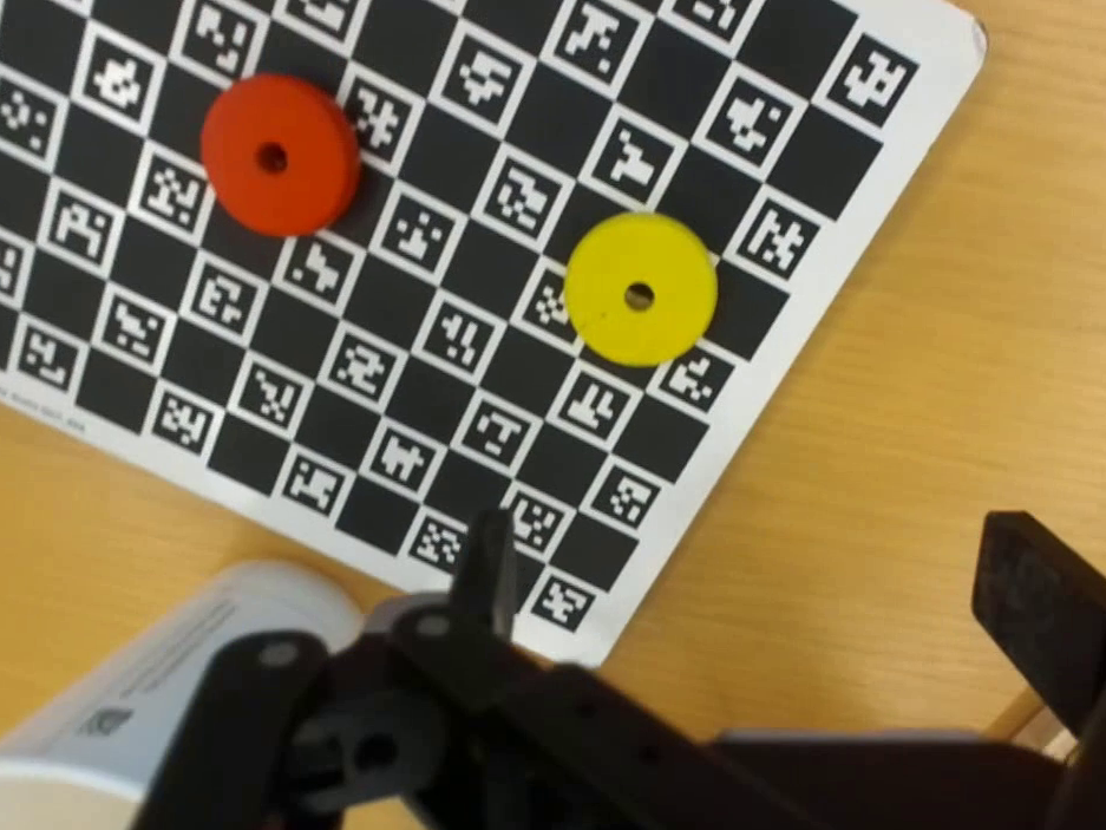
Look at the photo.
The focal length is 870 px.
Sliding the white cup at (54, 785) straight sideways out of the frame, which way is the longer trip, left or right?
Right

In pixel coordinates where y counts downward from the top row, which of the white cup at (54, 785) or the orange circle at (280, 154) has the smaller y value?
The orange circle

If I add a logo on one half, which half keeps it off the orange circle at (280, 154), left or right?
Right

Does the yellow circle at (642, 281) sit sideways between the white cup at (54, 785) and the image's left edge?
No

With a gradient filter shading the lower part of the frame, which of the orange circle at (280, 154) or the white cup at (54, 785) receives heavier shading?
The white cup

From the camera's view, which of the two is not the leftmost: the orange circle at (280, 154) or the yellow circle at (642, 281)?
The yellow circle

